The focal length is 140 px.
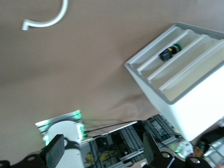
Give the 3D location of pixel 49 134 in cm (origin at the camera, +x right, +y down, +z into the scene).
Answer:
(-28.6, 21.9, 60.6)

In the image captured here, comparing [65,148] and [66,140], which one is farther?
[66,140]

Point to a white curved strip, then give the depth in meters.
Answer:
[49,22], 0.389 meters

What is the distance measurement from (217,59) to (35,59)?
556mm

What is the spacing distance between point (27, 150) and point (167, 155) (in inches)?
30.06

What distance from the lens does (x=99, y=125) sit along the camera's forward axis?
2.471ft

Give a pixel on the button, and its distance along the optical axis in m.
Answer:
[170,52], 0.498 m

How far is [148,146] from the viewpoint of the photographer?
0.126 meters

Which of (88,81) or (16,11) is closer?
(16,11)

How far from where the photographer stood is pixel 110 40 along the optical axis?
0.504 metres

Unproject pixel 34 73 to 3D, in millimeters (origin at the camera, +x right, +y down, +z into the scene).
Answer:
(-270, -43, 464)

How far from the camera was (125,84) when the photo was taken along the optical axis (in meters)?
0.657

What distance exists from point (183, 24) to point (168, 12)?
0.075 m

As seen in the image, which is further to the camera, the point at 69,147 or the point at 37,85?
the point at 69,147

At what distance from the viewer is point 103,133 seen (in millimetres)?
813

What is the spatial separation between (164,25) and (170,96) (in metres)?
0.326

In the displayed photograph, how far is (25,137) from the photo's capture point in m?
0.604

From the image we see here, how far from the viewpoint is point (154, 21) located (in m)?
0.524

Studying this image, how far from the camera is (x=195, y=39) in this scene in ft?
1.650
